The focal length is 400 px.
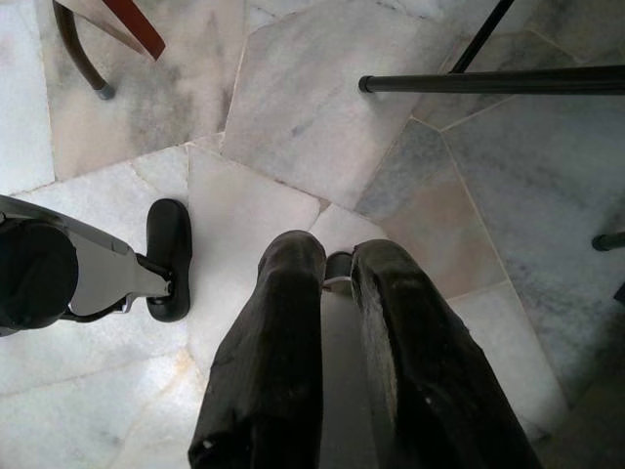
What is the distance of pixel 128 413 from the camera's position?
670 mm

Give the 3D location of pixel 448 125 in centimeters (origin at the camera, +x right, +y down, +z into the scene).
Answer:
(21.9, -16.6, 62.2)

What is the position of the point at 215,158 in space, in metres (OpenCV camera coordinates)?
(-0.155, -0.115, 0.638)

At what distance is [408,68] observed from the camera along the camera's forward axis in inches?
24.52

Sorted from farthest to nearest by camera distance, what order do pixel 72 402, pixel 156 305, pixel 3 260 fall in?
pixel 72 402, pixel 156 305, pixel 3 260

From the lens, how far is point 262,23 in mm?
627

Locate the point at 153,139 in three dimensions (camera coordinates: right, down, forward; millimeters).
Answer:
(-256, -147, 638)

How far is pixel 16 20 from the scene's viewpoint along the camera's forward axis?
0.64 m

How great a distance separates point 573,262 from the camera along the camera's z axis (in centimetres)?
61.7

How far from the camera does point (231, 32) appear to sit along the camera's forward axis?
631 millimetres

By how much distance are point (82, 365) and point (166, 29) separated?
58.1 cm

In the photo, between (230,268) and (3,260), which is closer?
(3,260)

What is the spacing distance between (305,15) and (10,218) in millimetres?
522

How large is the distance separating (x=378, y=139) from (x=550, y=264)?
0.34m

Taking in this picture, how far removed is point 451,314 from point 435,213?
1.918ft

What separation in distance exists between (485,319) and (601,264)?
0.20m

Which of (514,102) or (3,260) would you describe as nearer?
(3,260)

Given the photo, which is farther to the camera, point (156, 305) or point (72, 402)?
point (72, 402)

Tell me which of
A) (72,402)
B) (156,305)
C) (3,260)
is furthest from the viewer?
(72,402)

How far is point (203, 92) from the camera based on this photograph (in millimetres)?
634

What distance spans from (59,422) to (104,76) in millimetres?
595

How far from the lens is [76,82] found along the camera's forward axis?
64.0 centimetres

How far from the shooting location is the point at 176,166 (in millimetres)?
647
